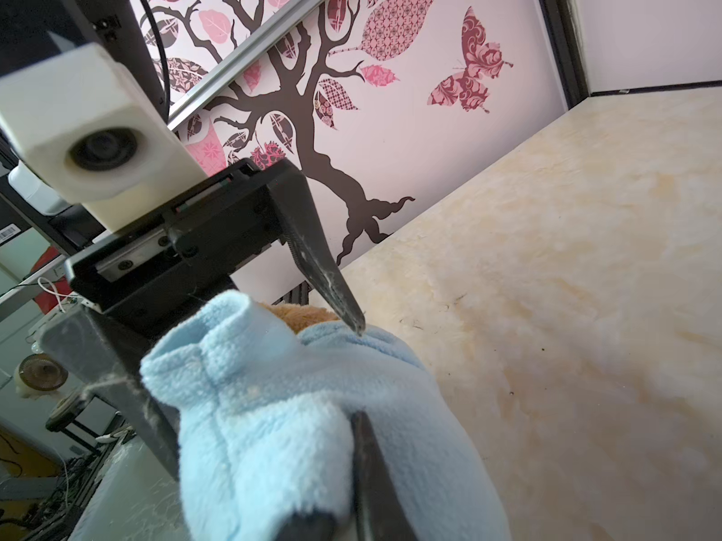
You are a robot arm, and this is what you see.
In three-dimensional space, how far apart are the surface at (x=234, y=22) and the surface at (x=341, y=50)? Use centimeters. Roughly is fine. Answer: 20 cm
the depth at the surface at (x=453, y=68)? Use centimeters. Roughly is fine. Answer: 63 cm
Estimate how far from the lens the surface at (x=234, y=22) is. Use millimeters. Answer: 532 mm
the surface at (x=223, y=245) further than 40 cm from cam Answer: No
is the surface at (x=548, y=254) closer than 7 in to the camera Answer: No
